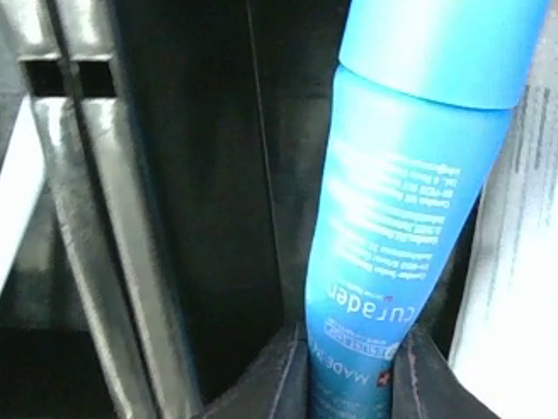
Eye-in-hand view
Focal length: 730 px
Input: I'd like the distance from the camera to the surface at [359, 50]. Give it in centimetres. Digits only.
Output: 10
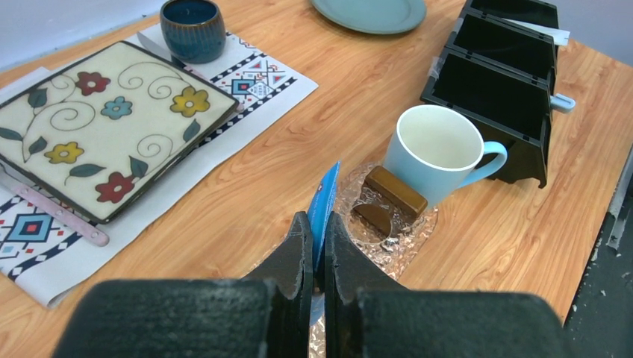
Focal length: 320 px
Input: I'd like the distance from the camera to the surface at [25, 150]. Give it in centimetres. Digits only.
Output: 34
